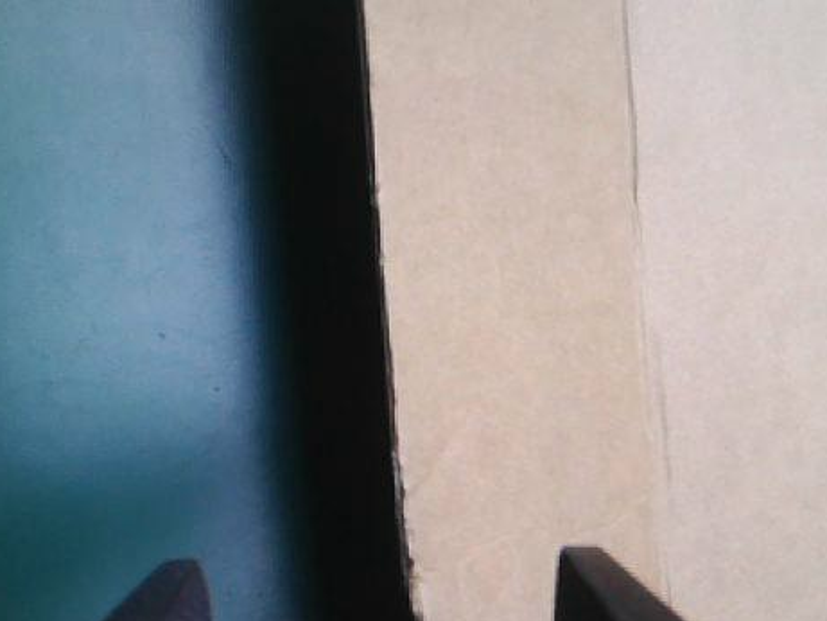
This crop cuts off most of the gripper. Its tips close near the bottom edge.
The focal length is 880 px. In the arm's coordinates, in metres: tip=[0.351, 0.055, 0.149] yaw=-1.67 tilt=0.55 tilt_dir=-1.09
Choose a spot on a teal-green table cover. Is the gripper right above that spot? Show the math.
Teal-green table cover: pixel (22, 320)
Spot straight below the gripper: (223, 518)
Error right in the picture ≈ -0.036 m
Error up in the picture ≈ 0.042 m
Picture right, in the arm's axes = (cos(yaw), sin(yaw)) = (cos(-1.67), sin(-1.67)) = (-0.099, -0.995)
Picture up, in the arm's axes = (-sin(yaw), cos(yaw)) = (0.995, -0.099)
Move = error right · picture right + error up · picture up = -0.036 · (-0.099, -0.995) + 0.042 · (0.995, -0.099) = (0.045, 0.032) m
New position = tip + move = (0.351, 0.055) + (0.045, 0.032) = (0.396, 0.087) m
Distance to move = √(0.045² + 0.032²) = 0.055 m
Lined up (within 0.02 m)? 0.055 ≥ 0.02, so no
